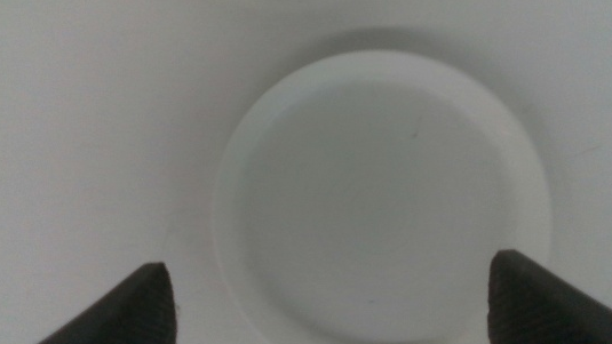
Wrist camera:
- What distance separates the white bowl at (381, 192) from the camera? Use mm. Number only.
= 304
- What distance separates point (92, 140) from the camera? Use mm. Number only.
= 312
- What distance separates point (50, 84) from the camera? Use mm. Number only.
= 316
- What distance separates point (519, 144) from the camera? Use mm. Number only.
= 296
